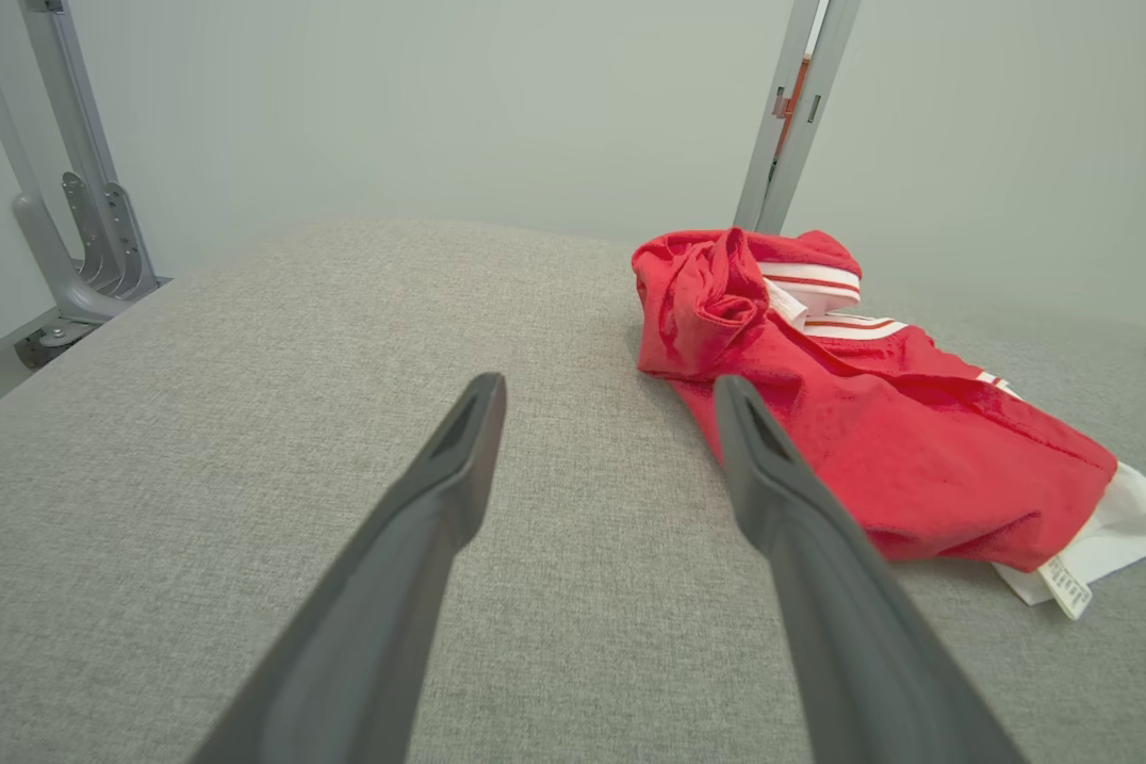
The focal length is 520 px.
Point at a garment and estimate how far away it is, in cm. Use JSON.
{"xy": [870, 423], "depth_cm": 22.4}
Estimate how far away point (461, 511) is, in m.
0.081
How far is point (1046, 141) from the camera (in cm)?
70.5
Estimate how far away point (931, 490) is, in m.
0.206
